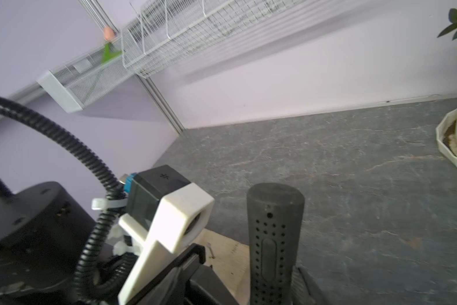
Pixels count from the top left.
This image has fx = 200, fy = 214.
Q: How far are the tips of the gripper jaws from the pale wooden board seen at 226,259?
a) 9.2 inches b) 31.3 inches c) 17.0 inches
A: a
